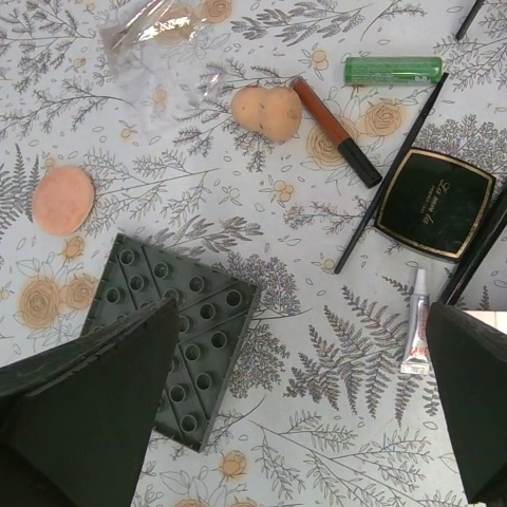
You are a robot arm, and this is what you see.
- the black square compact at [436, 201] forward distance from tips along the tool axis: 14.1 cm
- gripper lateral delta to the black square compact at [436, 201]: Right by 8.8 cm
- lateral move to align with the green tube: Right by 4.6 cm
